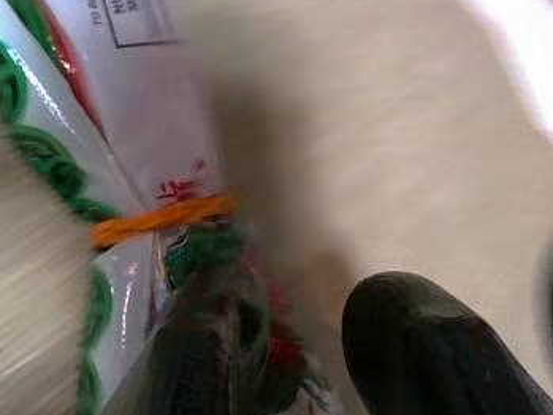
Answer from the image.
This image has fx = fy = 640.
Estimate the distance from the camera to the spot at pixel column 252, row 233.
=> approx. 11.6 cm
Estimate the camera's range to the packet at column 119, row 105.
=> approx. 10.3 cm
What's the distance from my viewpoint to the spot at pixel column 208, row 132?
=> approx. 11.2 cm
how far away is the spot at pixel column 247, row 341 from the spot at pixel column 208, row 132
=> approx. 3.8 cm
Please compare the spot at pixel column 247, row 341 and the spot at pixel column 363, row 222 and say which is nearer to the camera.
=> the spot at pixel column 247, row 341
